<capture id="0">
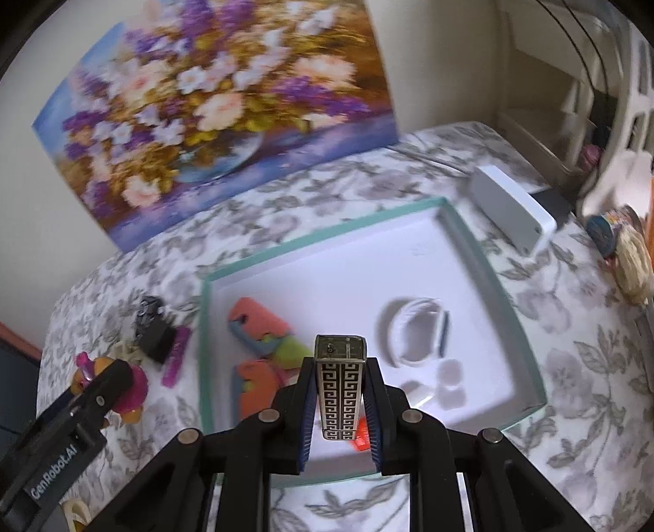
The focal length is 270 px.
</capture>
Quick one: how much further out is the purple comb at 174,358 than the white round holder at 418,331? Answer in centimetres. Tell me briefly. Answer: Close to 4.6 cm.
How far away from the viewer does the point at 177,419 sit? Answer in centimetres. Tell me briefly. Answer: Looks like 23.6 cm.
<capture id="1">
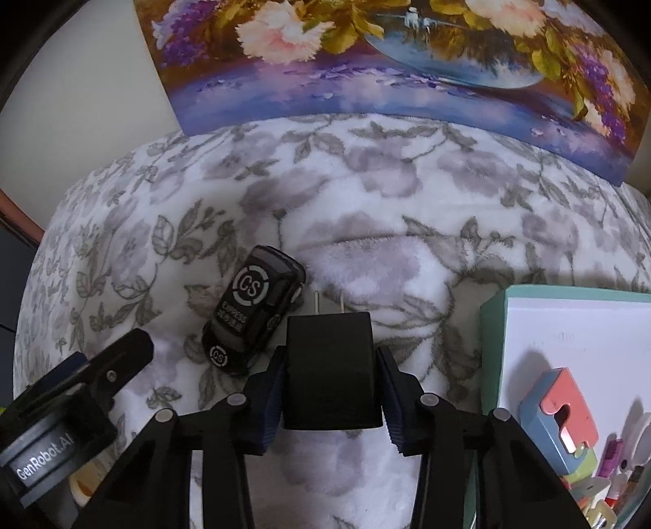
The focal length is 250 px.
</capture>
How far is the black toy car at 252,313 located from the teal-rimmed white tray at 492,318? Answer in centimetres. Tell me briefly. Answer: Best guess: 11.5 cm.
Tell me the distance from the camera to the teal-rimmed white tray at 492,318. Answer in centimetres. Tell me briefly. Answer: 10.2 cm from the camera.
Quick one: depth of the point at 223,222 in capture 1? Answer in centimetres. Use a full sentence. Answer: The camera is 17.0 cm from the point at 223,222 in capture 1.
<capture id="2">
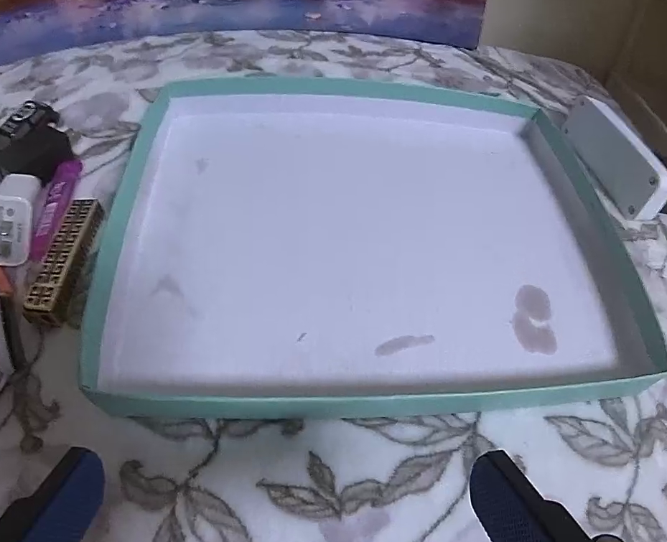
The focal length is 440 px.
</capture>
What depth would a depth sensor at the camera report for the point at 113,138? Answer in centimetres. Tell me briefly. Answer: It's about 29.4 cm away.
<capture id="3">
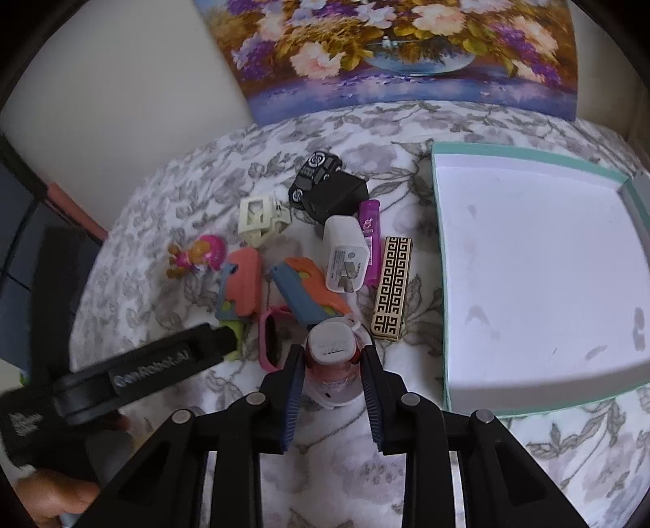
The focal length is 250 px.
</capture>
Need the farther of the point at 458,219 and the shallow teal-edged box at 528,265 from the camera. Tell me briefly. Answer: Probably the point at 458,219.
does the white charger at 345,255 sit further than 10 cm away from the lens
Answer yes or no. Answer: Yes
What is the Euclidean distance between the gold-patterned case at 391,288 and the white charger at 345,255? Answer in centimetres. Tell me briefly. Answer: Close to 4.1 cm.
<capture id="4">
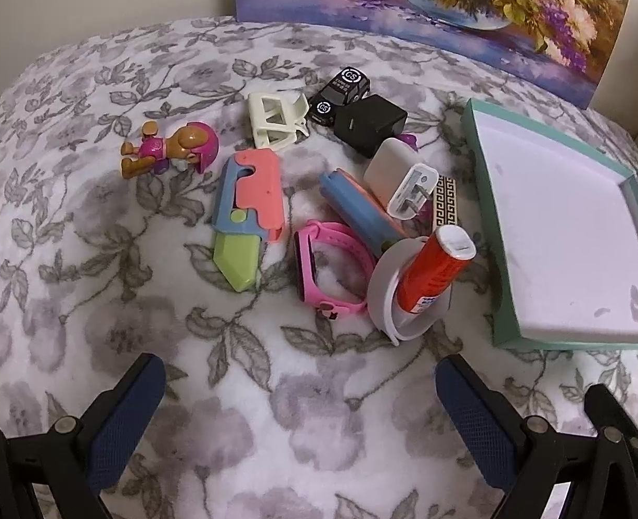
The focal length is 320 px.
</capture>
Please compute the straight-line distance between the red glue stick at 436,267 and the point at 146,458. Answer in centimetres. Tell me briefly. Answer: The distance is about 19.6 cm.
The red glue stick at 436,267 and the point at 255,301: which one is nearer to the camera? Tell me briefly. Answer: That would be the red glue stick at 436,267.
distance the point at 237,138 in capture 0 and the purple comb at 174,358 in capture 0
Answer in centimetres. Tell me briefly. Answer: I get 32.1 cm.
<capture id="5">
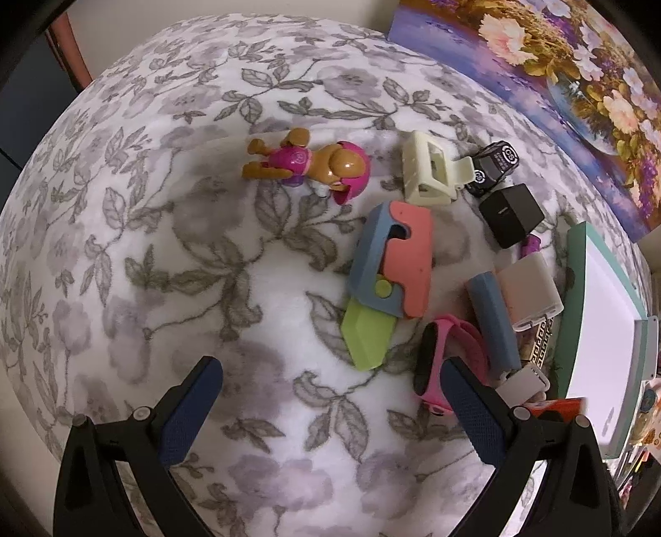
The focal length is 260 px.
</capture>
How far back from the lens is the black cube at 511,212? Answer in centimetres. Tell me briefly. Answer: 15.6 cm, roughly.
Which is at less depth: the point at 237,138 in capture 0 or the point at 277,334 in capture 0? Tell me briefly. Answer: That would be the point at 277,334 in capture 0.
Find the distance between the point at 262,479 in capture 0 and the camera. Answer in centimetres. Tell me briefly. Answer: Maybe 4.8 cm.
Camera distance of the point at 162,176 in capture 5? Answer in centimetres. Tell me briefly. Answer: I'd estimate 16.7 cm.
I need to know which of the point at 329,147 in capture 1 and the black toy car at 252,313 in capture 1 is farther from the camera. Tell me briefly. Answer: The point at 329,147 in capture 1 is further.
